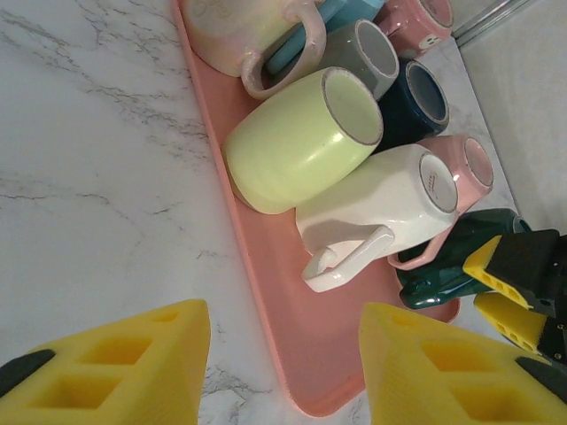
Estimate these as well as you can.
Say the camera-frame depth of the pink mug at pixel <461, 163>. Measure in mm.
277 millimeters

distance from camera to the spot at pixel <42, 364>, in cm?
6.0 centimeters

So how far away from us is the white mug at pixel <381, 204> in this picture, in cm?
23.0 centimeters

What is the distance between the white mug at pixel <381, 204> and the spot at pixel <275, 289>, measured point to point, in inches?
4.1 inches

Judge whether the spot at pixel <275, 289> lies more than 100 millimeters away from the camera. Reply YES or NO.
YES

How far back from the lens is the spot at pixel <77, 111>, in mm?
222 millimeters

